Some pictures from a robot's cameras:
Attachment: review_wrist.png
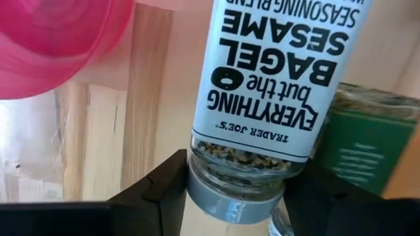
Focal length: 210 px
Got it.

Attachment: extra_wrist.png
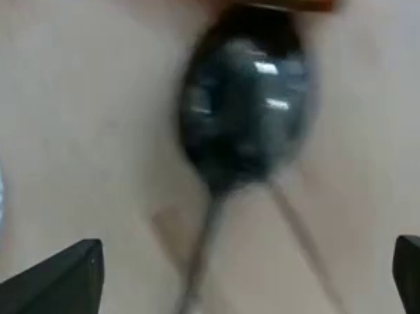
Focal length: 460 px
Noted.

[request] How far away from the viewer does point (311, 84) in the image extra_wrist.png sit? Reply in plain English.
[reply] Roughly 166 millimeters from the viewpoint.
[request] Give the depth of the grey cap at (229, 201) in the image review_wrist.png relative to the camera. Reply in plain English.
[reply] Maybe 78 millimeters.
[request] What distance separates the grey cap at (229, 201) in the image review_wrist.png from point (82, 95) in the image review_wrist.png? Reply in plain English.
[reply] ~118 millimeters
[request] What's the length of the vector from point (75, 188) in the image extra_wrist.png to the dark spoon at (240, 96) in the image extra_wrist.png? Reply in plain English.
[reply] About 67 millimeters.
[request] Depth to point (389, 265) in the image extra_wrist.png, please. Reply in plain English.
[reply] Roughly 166 millimeters from the viewpoint.
